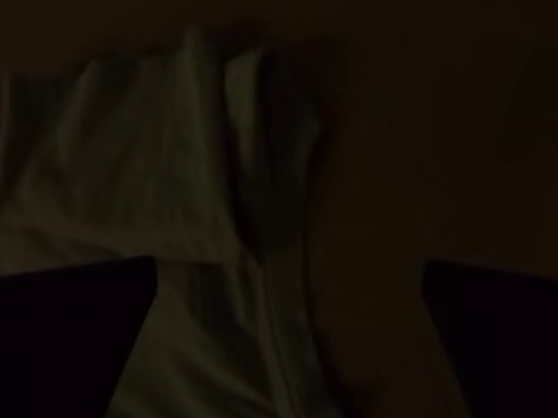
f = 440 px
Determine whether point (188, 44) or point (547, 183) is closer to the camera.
Point (547, 183)
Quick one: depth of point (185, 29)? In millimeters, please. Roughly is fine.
Approx. 269 millimetres
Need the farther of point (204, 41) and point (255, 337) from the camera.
Point (204, 41)
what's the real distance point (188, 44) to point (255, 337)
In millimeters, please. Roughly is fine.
Approx. 184 millimetres
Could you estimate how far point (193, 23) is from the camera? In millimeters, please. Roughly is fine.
Approx. 269 millimetres
